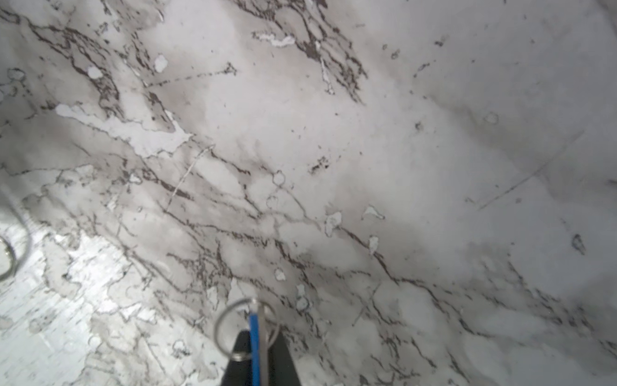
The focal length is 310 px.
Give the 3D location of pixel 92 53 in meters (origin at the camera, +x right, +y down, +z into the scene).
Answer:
(-0.078, -0.047, 0.099)

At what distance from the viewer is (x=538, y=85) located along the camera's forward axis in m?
0.139

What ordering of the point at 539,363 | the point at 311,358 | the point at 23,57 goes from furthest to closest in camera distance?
the point at 539,363, the point at 311,358, the point at 23,57

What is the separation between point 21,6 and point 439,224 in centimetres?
17.4

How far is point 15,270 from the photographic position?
10.1cm

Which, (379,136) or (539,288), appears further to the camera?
(539,288)

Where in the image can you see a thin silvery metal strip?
(265, 339)

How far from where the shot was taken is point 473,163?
13.7cm

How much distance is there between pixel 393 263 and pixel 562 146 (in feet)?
0.275

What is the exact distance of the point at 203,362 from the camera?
12.2 cm

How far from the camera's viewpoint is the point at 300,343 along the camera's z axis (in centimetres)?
13.0

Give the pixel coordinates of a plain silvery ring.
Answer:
(12, 255)

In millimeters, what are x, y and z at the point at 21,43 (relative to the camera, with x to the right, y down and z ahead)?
(-101, -49, 93)

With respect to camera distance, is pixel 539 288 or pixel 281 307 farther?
pixel 539 288

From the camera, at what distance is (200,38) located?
107 mm

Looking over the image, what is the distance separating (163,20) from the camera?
103mm

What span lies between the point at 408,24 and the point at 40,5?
0.444 ft

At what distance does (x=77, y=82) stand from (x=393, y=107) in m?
0.119

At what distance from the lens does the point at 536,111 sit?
0.461 feet

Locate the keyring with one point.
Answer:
[254, 366]
